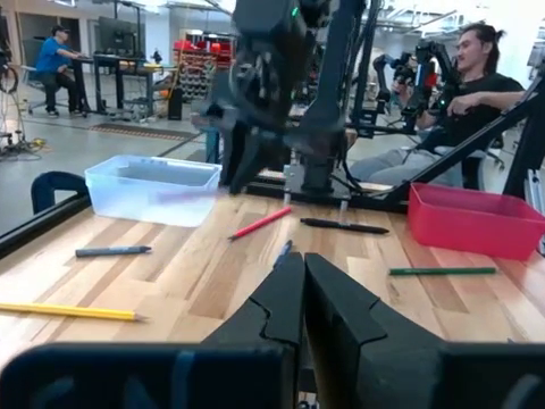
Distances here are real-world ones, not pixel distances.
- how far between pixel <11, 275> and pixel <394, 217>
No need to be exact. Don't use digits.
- Fifty-nine centimetres
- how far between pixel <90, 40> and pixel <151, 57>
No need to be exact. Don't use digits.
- Seventy-two centimetres
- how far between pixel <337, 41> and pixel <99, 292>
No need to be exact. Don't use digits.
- Thirty-seven centimetres
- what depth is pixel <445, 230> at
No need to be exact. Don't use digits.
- Fifty-six centimetres
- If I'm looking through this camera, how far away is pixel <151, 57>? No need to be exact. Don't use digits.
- Four hundred fifty-five centimetres
